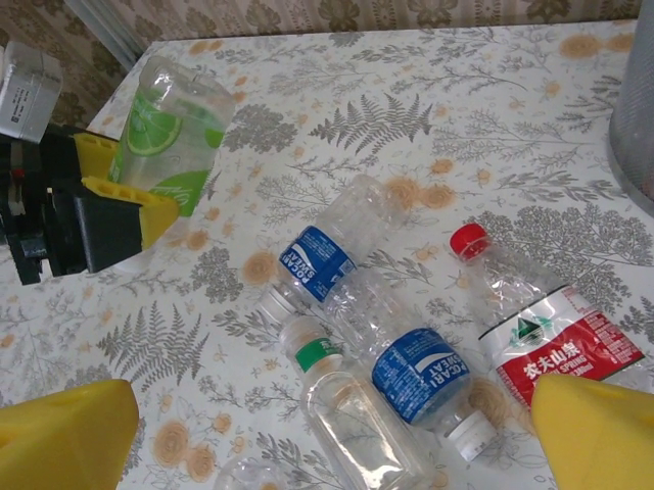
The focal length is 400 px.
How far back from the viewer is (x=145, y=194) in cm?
26.4

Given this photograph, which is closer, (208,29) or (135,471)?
(135,471)

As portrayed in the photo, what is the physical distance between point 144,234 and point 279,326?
7.22 inches

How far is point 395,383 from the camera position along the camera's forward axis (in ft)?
0.939

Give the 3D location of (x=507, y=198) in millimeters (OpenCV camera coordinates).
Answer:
(173, -45, 388)

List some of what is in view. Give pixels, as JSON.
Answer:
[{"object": "green band", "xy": [317, 353]}]

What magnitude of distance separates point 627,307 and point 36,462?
37.5cm

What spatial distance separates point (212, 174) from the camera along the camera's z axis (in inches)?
21.75

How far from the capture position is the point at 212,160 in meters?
0.282

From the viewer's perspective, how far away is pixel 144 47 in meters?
0.829

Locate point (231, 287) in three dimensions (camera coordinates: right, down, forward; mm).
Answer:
(-111, 48, 450)

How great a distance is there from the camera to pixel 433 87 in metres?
0.489

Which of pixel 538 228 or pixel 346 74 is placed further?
pixel 346 74

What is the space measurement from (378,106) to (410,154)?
95 mm

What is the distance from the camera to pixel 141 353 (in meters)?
0.448

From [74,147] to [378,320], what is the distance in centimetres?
25.7

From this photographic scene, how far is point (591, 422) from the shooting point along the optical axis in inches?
2.95

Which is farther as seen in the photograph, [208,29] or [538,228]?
[208,29]
